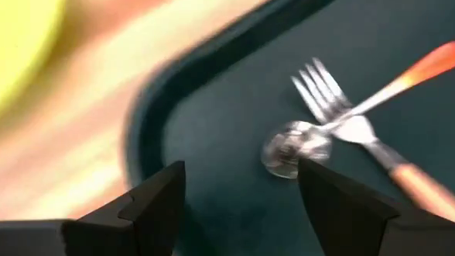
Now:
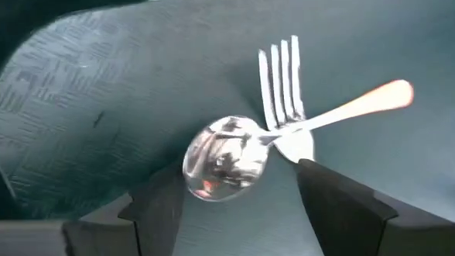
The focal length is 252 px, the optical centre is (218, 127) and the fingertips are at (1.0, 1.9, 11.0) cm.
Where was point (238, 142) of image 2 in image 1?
[299, 138]
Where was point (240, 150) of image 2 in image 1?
[302, 143]
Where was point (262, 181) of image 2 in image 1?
[332, 162]
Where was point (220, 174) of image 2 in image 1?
[286, 157]
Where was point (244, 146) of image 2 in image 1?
[304, 140]
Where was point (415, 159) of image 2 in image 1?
out of view
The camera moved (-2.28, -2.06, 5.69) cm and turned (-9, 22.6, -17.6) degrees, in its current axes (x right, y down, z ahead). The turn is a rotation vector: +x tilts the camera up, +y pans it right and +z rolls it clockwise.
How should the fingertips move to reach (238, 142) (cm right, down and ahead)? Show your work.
Same point in image 1: (299, 138)
Lens distortion: small
Without the rotation = (299, 138) rotated by (9, -22.6, 17.6) degrees = (197, 107)
Disparity in x = 197 - 238 = -41 px
Pixels from centre = 197 - 218 = -21 px
Depth = (focal length * move right - pixels from centre * move ahead) / disparity = (252 * (-2.28) - (-21) * 5.69) / (-41) = (-574.56 - (-119.49)) / (-41) = -455.07 / (-41) = 11.1 cm
Right of the camera = (x - centre x) * depth / focal length = (238 - 218) * 11.1 / 252 = 0.9 cm
Down from the camera = (y - centre y) * depth / focal length = (142 - 127) * 11.1 / 252 = 0.7 cm
From the fingertips = (right, down, depth) - fingertips = (0.9, 0.7, 11.1) - (1.0, 1.9, 11.0) = (-0.1, -1.2, 0.1) cm
Between the fingers? maybe
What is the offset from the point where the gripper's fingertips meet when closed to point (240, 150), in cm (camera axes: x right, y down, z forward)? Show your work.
Same point in image 1: (302, 143)
Lens distortion: small
Without the rotation = (302, 143) rotated by (9, -22.6, 17.6) degrees = (199, 112)
Disparity in x = 199 - 240 = -41 px
Pixels from centre = 199 - 218 = -19 px
Depth = (focal length * move right - pixels from centre * move ahead) / disparity = (252 * (-2.28) - (-19) * 5.69) / (-41) = (-574.56 - (-108.11)) / (-41) = -466.45 / (-41) = 11.4 cm
Right of the camera = (x - centre x) * depth / focal length = (240 - 218) * 11.4 / 252 = 1.0 cm
Down from the camera = (y - centre y) * depth / focal length = (150 - 127) * 11.4 / 252 = 1.0 cm
From the fingertips = (right, down, depth) - fingertips = (1.0, 1.0, 11.4) - (1.0, 1.9, 11.0) = (0.0, -0.9, 0.4) cm
Between the fingers? maybe
